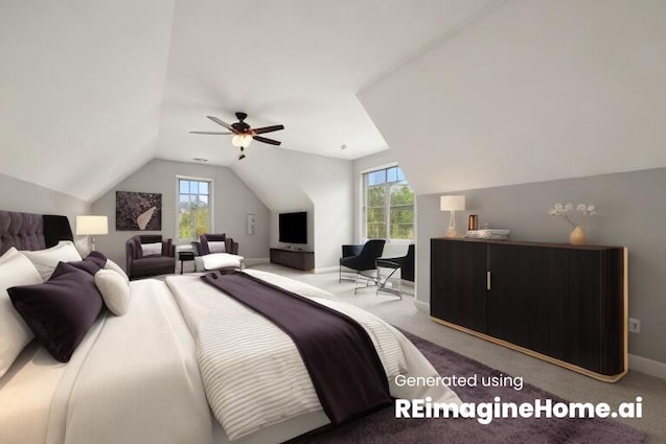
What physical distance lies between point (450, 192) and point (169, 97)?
3779mm

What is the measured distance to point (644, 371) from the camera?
2303mm

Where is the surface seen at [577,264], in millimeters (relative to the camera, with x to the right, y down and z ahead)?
(1965, 343, 2343)

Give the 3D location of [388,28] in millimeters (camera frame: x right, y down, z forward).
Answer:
(458, -1594, 2407)

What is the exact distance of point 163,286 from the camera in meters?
2.80

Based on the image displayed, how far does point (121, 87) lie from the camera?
2.69 m

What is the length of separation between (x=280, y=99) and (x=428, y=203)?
2.40 m

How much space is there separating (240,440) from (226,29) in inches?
114

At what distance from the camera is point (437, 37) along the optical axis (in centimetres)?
249

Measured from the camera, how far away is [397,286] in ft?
17.8

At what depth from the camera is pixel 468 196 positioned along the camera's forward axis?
358 centimetres

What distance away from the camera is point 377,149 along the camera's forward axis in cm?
627

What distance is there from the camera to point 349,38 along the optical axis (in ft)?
8.30

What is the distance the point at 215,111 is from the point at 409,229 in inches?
161

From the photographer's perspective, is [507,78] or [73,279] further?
[507,78]

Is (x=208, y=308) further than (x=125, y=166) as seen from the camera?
No

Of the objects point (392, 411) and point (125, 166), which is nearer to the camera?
point (392, 411)

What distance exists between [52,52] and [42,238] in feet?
7.00

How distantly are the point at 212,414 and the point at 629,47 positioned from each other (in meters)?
3.19

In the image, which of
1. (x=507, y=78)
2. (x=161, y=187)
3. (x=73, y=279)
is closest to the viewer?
(x=73, y=279)

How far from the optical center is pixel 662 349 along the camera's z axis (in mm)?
2237

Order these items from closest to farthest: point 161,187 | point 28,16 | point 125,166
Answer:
point 28,16
point 125,166
point 161,187

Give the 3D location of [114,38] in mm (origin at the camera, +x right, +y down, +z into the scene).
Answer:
(-1519, -1281, 2038)
